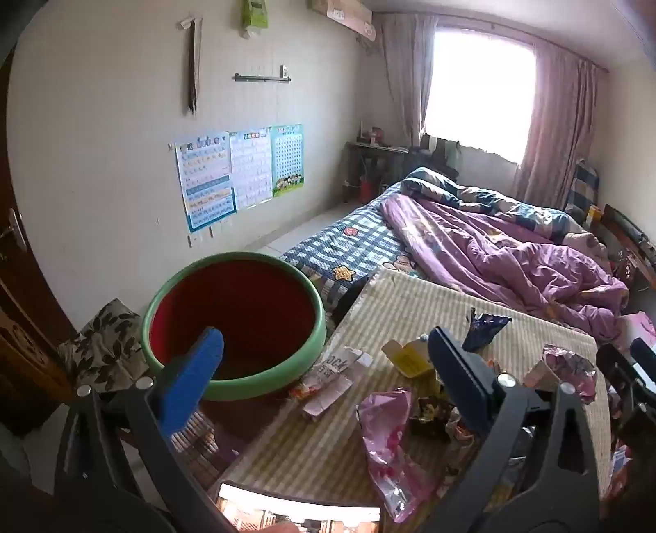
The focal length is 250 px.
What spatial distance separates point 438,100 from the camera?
2226 millimetres

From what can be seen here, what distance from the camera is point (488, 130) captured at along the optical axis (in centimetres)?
209.0

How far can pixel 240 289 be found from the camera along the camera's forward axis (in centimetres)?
39.7

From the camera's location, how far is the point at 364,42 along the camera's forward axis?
2071mm

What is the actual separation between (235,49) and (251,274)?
1608 mm

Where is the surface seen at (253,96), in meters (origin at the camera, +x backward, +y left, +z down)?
(-1.423, 0.504, -1.107)

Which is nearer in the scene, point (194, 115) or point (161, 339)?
point (161, 339)

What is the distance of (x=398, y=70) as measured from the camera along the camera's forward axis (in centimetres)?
218.9

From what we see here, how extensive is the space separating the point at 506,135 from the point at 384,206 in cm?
192.1

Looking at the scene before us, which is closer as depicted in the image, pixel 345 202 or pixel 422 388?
pixel 422 388

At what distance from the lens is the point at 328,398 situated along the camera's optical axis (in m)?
0.237

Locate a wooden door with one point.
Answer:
[16,287]

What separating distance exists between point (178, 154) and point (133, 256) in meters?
0.631

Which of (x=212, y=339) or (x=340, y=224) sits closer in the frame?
(x=212, y=339)

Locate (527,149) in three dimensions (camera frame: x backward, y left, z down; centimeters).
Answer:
(-183.4, -209.6, -113.3)

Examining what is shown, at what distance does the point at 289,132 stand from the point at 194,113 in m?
0.879

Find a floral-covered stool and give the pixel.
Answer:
(102, 347)

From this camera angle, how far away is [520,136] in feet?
6.198

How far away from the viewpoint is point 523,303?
819mm

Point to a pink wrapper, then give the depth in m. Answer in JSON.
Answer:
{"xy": [390, 434], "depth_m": 0.195}
